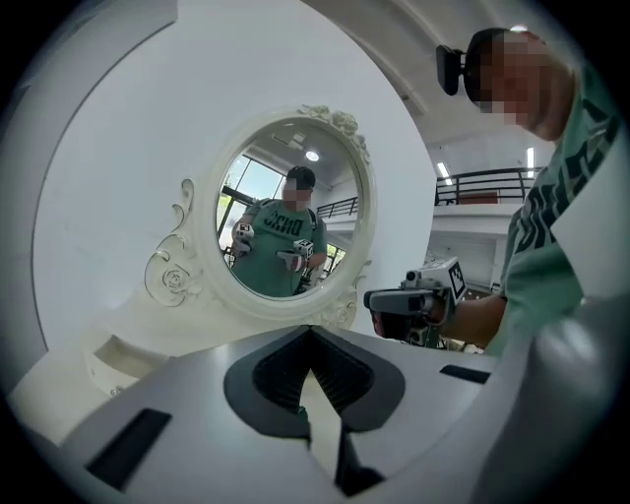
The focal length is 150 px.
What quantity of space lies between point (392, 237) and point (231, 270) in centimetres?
61.1

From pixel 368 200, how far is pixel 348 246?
0.18 metres

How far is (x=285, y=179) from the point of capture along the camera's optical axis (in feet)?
1.31

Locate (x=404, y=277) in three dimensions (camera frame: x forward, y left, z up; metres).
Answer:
(0.695, -0.468, -0.131)

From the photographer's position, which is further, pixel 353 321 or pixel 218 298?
pixel 353 321

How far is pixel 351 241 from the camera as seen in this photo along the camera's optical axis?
20.47 inches

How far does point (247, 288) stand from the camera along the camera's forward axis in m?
0.37

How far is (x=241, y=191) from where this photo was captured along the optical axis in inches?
13.46

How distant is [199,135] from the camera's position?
0.813 ft

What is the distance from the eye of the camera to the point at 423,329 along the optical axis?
0.635 ft

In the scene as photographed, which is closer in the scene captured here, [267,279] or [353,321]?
[267,279]

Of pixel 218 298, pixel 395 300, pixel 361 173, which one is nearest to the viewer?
pixel 395 300

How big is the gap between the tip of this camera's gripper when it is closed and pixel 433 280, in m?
0.20

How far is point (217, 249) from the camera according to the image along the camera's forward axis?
30.7cm

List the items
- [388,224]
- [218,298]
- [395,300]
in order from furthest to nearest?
[388,224], [218,298], [395,300]

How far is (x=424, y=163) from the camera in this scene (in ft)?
2.49

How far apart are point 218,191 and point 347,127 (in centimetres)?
43.2

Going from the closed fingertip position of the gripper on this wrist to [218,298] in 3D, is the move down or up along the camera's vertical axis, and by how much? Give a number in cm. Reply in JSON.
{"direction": "down", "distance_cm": 6.2}

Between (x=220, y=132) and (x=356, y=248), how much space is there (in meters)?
0.53

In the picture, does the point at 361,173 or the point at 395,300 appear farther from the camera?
the point at 361,173

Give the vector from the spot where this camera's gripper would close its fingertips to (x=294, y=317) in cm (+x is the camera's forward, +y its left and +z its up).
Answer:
(30.4, 6.4, -14.0)

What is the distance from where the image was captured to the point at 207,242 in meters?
0.29

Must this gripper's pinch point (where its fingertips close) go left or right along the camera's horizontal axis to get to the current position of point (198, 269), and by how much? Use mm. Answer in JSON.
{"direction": "left", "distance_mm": 273}

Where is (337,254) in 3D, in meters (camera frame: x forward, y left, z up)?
(0.504, -0.080, -0.009)

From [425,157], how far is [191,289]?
1.37m

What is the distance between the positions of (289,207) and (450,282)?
0.40 m

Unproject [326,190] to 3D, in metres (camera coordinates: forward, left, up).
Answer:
(0.465, -0.041, 0.202)
